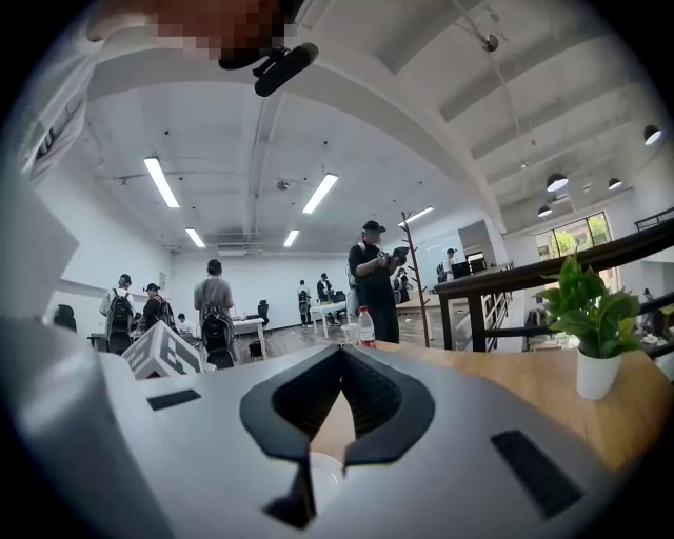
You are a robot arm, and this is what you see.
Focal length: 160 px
What's the distance from my viewpoint to the spot at pixel (x=343, y=266)? Answer: about 719 centimeters
If I drew a straight line from the spot at pixel (x=449, y=173) to the spot at pixel (x=280, y=197), how long would it be? Answer: about 368 centimeters
Estimate the camera's range to the spot at pixel (x=449, y=173). Answer: about 146 centimeters
The spot at pixel (x=345, y=193) or the spot at pixel (x=367, y=218), which one's closer? Answer: the spot at pixel (x=345, y=193)
